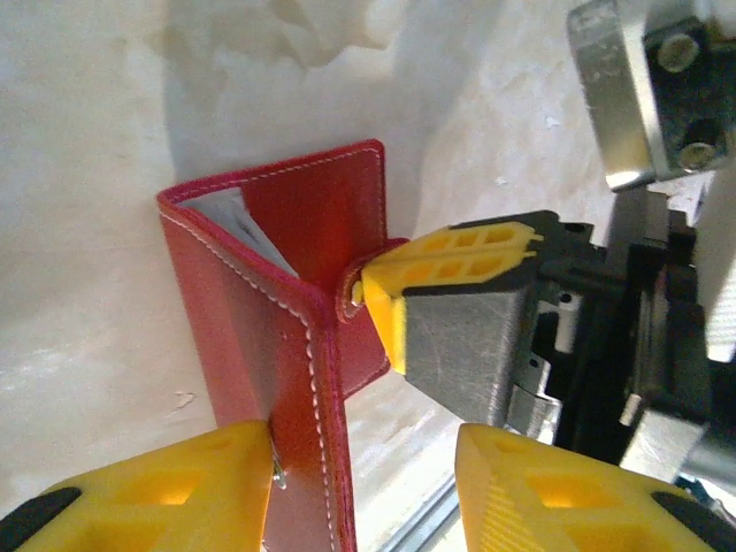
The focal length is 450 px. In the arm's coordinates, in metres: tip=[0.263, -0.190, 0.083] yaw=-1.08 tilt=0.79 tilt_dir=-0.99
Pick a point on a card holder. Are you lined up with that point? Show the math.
Card holder: pixel (269, 242)
Spot straight below the gripper: (203, 327)
Offset right in the image ≈ 0.019 m
Offset up in the image ≈ 0.026 m
Image right, in the arm's axes = (cos(yaw), sin(yaw)) = (cos(-1.08), sin(-1.08)) = (0.471, -0.882)
Image up, in the arm's axes = (-sin(yaw), cos(yaw)) = (0.882, 0.471)
Move = offset right · image right + offset up · image up = 0.019 · (0.471, -0.882) + 0.026 · (0.882, 0.471) = (0.032, -0.005) m
Goal = tip + move = (0.263, -0.190) + (0.032, -0.005) = (0.295, -0.195) m
Distance to move = √(0.032² + (-0.005)²) = 0.032 m
Lined up (within 0.02 m)? 0.032 ≥ 0.02, so no
